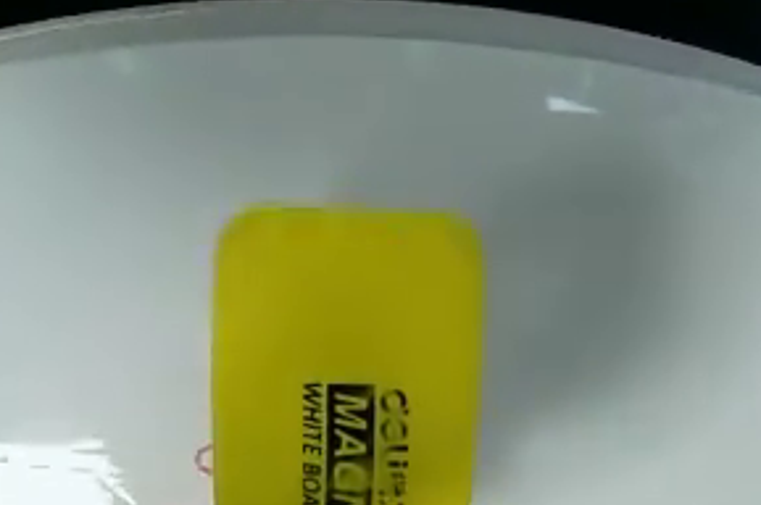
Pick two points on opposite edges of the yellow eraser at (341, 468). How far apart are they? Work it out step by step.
Physical size ≈ 4.3 cm
Endpoints: (214, 468), (470, 468)
Size in the image = 470 − 214 = 256 px
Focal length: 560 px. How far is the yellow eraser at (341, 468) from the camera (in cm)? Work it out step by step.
Distance = focal length × physical size ÷ size in the image = 560 × 4.3 ÷ 256 = 9.4 cm
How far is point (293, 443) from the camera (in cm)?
8.9
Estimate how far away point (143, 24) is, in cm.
17.4
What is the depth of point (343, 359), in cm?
9.0
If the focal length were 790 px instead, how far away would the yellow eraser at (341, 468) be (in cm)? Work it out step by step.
Distance = focal length × physical size ÷ size in the image = 790 × 4.3 ÷ 256 = 13.3 cm
